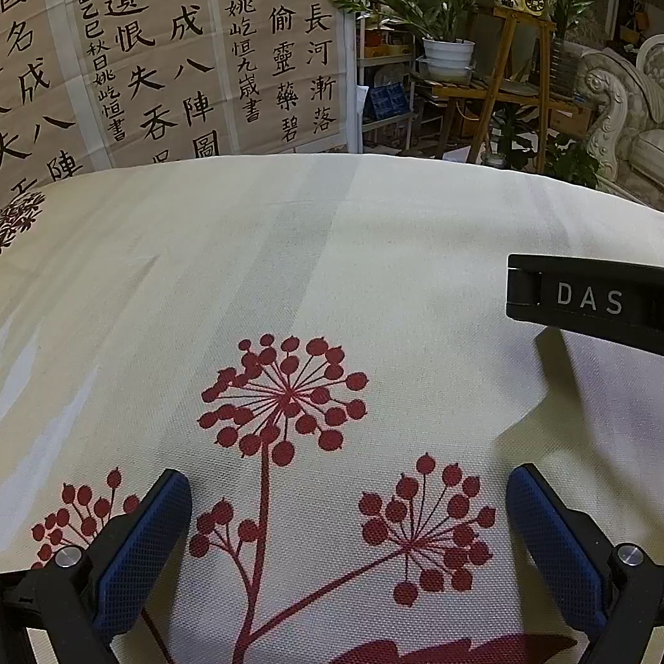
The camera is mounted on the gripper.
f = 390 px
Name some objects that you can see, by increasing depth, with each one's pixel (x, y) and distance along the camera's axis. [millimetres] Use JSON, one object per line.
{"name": "white flower pot", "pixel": [445, 61], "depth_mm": 825}
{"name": "green potted plant", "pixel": [513, 126], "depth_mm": 1025}
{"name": "green potted plant", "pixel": [568, 159], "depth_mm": 1077}

